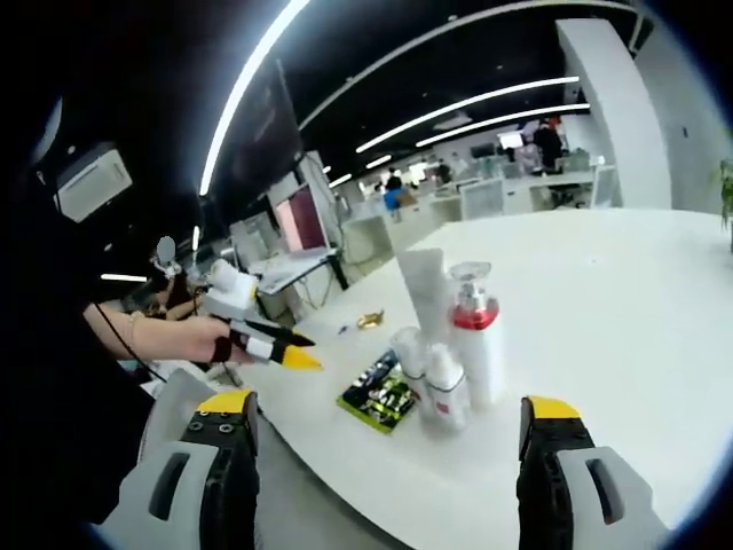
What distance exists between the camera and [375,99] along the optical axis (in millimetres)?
3213

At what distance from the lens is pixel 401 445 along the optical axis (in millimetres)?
232

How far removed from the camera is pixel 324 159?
15.740 ft

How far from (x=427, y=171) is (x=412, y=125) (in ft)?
3.708

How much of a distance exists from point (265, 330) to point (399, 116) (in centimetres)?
517.5

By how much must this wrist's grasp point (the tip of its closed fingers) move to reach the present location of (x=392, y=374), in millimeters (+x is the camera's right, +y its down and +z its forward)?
(6, 79, 222)

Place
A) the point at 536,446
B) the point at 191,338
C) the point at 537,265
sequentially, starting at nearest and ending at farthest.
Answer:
1. the point at 536,446
2. the point at 191,338
3. the point at 537,265

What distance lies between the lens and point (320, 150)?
15.428 feet

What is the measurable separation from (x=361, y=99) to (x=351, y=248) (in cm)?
259.6

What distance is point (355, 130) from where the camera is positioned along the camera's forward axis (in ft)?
14.268

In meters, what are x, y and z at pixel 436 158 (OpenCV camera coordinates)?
(1.247, -2.826, 4.788)

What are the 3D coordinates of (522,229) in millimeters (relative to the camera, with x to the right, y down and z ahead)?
(512, -200, 752)

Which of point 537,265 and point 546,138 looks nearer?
point 537,265

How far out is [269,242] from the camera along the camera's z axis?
4396 mm

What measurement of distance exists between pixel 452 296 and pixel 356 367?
0.835 ft

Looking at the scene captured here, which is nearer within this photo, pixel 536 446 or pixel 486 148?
pixel 536 446

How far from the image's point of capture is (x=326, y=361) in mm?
446

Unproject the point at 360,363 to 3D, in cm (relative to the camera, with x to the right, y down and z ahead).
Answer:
(-3.6, 13.8, 40.7)

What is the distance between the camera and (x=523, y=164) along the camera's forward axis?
3.154 meters

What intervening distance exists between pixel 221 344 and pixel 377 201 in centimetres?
347.9

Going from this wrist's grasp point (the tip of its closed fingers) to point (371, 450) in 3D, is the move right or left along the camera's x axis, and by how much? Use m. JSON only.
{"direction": "left", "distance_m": 0.022}

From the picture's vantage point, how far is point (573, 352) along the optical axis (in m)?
0.241

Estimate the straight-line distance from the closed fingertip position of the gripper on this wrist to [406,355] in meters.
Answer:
0.092

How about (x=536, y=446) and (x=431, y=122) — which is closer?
(x=536, y=446)

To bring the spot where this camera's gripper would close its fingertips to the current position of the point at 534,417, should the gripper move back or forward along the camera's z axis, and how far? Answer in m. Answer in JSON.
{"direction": "back", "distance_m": 0.051}

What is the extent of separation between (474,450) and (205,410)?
24.0cm

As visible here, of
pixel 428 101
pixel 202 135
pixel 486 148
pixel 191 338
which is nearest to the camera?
pixel 191 338
